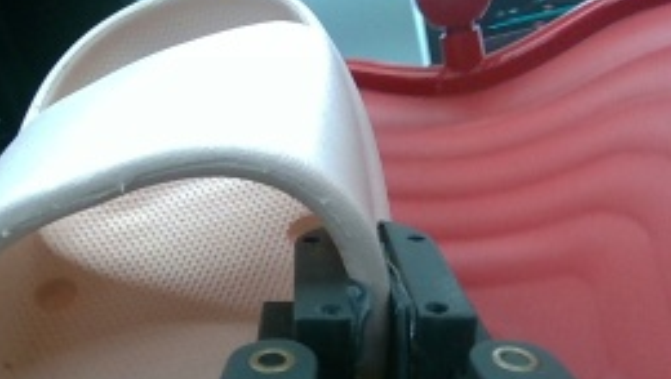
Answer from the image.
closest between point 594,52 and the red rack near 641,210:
the red rack near 641,210
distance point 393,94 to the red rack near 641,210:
0.105 metres
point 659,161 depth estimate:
0.190 metres
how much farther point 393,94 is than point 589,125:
0.035 metres
